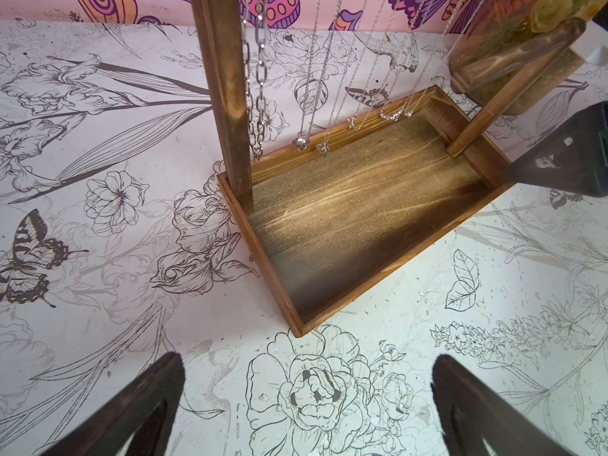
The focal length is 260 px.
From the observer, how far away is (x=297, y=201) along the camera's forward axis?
10.68 inches

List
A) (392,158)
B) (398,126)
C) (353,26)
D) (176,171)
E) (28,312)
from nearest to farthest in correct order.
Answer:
(28,312) → (176,171) → (392,158) → (398,126) → (353,26)

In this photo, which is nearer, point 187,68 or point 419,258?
point 419,258

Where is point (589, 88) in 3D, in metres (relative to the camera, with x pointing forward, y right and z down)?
(0.444, 0.514, -0.235)

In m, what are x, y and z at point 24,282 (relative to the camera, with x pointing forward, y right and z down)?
(0.213, -0.227, 0.042)

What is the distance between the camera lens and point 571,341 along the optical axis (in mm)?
258

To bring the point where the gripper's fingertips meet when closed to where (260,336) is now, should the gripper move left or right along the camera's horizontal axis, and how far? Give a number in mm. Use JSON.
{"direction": "left", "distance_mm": 39}

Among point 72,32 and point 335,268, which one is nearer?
point 335,268

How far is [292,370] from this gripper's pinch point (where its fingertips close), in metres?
0.14

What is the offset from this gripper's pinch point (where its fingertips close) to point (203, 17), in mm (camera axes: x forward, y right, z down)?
(8, -43, -130)

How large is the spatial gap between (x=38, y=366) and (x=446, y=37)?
2.147 ft

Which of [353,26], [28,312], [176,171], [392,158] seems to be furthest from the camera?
[353,26]

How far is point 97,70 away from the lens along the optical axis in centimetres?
30.6

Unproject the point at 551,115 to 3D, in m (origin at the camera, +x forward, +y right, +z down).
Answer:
(0.398, 0.398, -0.168)

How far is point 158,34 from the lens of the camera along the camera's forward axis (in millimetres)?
343

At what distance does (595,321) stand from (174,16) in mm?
638

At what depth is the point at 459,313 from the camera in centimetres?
25.3

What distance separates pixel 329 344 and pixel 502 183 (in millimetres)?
274

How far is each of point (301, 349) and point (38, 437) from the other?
0.19 metres

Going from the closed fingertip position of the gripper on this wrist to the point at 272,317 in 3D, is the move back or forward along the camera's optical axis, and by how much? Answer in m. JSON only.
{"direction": "forward", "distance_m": 0.132}

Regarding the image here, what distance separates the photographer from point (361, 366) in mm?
223

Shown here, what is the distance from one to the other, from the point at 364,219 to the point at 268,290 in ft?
0.40

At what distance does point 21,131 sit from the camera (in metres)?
0.26

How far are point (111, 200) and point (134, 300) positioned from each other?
0.317ft

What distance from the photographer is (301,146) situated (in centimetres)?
27.8

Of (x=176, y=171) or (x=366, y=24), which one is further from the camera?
(x=366, y=24)

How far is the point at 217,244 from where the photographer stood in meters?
0.25
